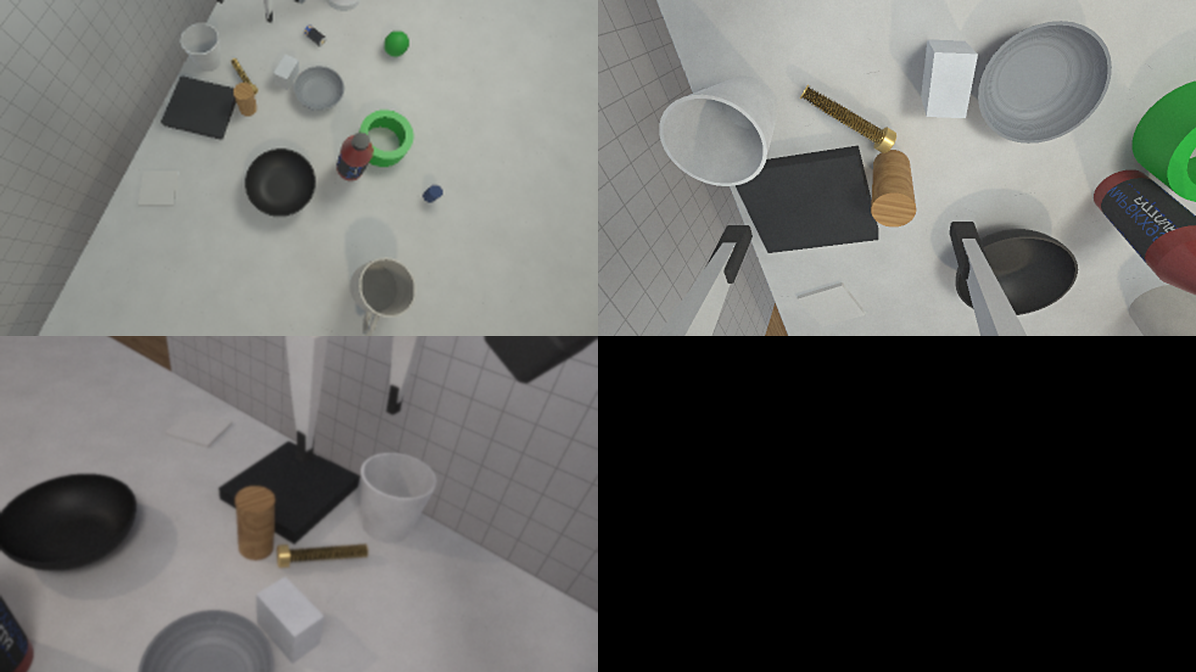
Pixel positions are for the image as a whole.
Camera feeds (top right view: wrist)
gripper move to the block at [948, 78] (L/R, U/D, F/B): right by 7.1 cm, up by 2.0 cm, forward by 14.1 cm
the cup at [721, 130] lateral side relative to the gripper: left
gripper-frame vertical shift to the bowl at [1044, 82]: up by 0.3 cm
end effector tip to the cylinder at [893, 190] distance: 14.1 cm
